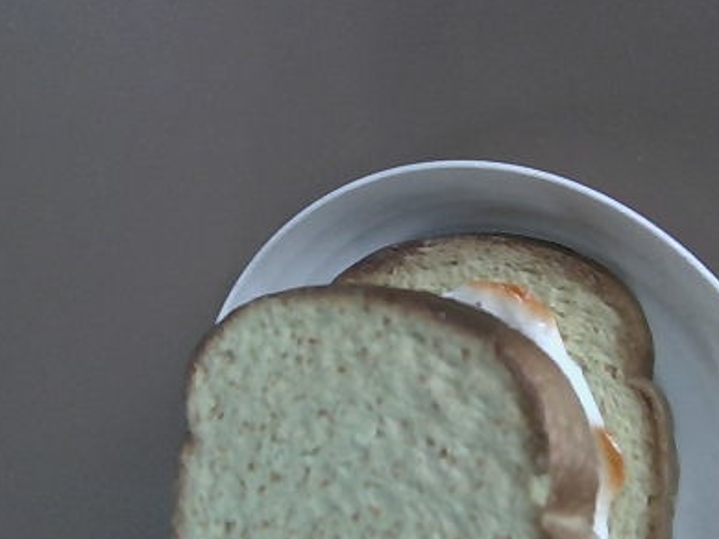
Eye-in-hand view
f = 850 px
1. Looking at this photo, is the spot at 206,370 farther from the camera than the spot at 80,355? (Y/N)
N.
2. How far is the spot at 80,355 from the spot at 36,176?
0.077 m.
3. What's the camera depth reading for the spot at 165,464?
0.346 m.
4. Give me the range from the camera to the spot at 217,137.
0.318 m.
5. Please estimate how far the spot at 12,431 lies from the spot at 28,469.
0.019 m.
